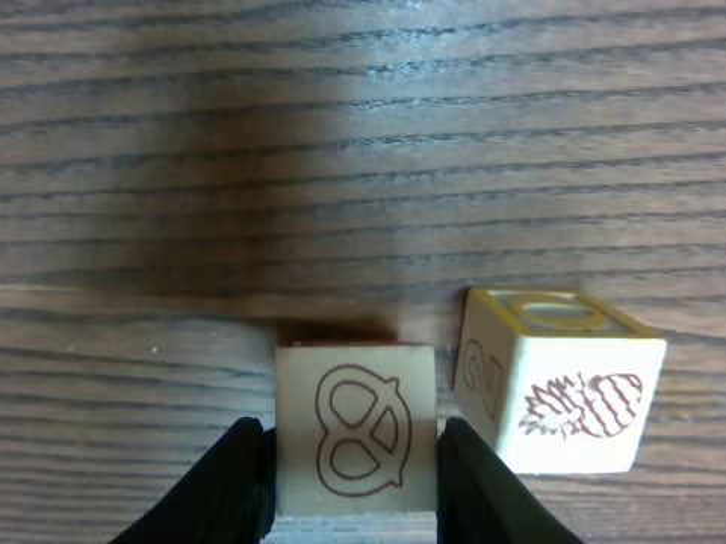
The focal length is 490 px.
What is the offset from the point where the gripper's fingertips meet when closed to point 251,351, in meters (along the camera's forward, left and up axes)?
(0.023, 0.021, 0.015)

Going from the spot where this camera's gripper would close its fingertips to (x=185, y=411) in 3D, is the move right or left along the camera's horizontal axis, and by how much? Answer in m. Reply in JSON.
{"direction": "left", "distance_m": 0.039}

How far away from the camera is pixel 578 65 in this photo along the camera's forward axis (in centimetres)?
10.9

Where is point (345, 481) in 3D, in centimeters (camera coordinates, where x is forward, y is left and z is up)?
(8.8, 0.3, -3.8)

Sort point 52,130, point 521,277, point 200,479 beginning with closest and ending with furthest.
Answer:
point 200,479
point 52,130
point 521,277

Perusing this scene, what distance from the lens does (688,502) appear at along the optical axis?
15.1 cm

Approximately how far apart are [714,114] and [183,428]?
147 mm

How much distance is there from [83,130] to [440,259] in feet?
0.271

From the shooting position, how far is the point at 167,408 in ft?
0.391

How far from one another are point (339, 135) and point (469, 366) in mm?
61

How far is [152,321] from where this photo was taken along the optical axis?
0.112 metres

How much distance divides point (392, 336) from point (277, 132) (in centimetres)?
5.5

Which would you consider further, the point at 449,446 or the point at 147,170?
the point at 147,170

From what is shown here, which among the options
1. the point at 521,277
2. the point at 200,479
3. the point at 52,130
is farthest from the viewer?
the point at 521,277

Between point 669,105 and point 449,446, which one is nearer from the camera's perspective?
point 449,446

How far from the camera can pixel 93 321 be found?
11.0cm

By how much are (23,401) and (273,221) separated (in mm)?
75

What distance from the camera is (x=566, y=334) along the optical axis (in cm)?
9.6

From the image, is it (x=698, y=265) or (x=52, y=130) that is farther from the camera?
(x=698, y=265)

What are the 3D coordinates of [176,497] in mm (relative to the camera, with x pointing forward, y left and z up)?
(65, 25, -31)

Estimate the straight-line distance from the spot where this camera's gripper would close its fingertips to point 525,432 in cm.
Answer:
3.8

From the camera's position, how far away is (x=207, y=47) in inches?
3.83

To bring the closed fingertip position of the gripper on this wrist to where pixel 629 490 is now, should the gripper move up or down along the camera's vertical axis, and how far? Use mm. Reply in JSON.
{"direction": "down", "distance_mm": 30}

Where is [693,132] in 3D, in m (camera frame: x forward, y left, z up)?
(0.117, -0.076, 0.032)

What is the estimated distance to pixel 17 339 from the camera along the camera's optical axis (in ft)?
0.358

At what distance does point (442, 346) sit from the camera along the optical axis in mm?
124

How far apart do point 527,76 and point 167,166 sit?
0.263 ft
